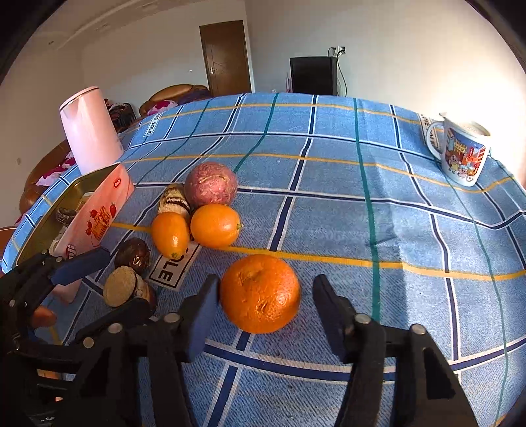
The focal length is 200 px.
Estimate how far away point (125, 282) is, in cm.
10.9
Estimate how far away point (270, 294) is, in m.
0.096
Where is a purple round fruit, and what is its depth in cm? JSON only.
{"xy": [210, 183], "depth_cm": 16.0}
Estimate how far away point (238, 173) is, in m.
0.239
